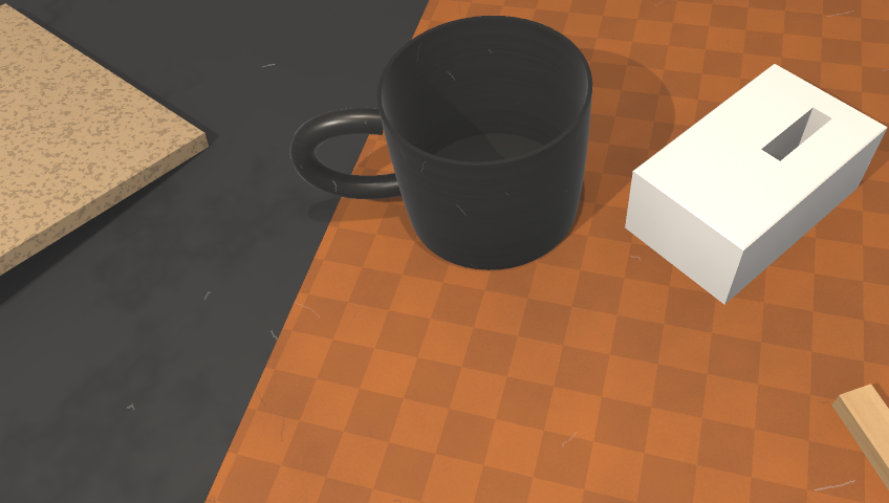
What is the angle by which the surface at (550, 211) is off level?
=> roughly 88 deg
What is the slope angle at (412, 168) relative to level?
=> roughly 89 deg
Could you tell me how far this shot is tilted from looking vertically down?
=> roughly 36 deg
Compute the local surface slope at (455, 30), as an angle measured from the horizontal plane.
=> roughly 90 deg
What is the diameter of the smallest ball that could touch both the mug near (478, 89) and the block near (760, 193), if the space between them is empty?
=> roughly 2 centimeters
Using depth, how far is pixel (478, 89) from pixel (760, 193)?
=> roughly 12 centimeters
